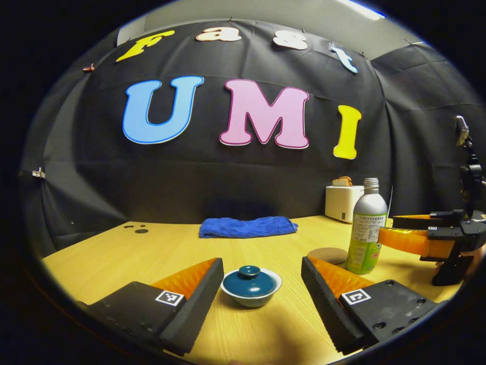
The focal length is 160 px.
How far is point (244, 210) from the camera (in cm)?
63.9
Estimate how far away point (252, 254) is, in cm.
35.8
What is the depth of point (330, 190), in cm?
69.4
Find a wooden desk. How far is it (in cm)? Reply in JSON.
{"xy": [261, 243], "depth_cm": 42.9}
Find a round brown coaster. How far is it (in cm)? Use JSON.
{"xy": [327, 255], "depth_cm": 31.0}
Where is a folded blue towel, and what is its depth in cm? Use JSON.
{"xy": [247, 227], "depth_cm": 54.4}
